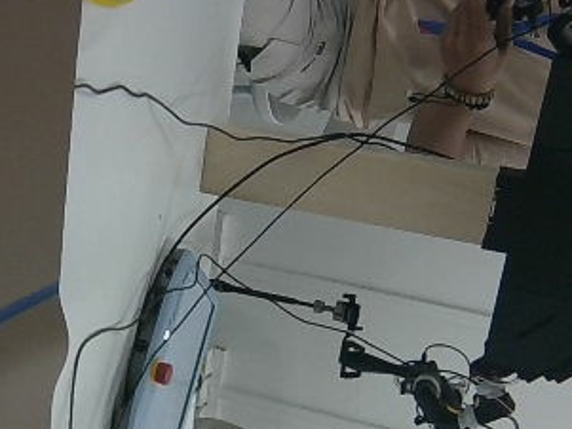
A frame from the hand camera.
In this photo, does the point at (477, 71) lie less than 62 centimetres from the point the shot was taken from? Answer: Nope
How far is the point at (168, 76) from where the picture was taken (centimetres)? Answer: Approximately 107.6 centimetres.
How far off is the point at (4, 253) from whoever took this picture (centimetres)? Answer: It's 58.0 centimetres away.
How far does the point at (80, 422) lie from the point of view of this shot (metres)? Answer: It's roughly 0.998 metres from the lens.
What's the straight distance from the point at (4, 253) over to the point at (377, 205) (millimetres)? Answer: Somewhere around 699 millimetres.
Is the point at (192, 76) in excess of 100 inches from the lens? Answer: Nope
